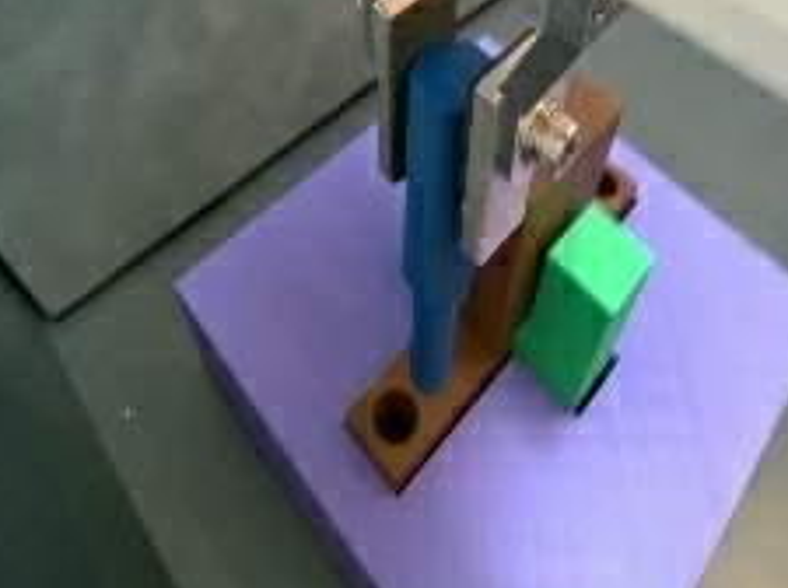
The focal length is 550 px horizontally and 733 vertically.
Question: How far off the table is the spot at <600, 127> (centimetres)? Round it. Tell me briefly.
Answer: The spot at <600, 127> is 13 cm above the table.

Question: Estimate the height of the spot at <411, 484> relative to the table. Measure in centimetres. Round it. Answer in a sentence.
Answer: Measured up from the table, the spot at <411, 484> is at 5 cm.

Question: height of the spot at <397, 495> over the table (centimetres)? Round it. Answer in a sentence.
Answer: Measured up from the table, the spot at <397, 495> is at 5 cm.

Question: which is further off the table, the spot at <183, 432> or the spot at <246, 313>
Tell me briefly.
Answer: The one that's higher is the spot at <246, 313>.

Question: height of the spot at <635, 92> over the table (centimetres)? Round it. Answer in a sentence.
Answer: Relative to the table, the height of the spot at <635, 92> is 0 cm.

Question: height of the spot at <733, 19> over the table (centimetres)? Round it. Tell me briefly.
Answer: The spot at <733, 19> is 23 cm above the table.

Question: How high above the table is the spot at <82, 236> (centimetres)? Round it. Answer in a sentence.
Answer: Measured up from the table, the spot at <82, 236> is at 2 cm.

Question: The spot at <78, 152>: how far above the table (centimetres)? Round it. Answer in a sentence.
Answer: Measured up from the table, the spot at <78, 152> is at 5 cm.

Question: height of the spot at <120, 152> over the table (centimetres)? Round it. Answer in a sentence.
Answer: Measured up from the table, the spot at <120, 152> is at 4 cm.

